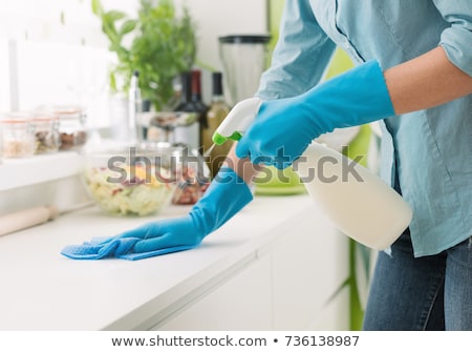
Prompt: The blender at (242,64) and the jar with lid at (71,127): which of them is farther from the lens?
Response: The blender

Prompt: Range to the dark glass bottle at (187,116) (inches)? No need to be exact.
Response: 115 in

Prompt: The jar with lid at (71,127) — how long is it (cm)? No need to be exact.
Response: 11 cm

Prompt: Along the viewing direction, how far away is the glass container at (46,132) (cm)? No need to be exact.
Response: 257 cm

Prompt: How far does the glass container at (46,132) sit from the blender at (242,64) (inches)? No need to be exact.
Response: 31 in

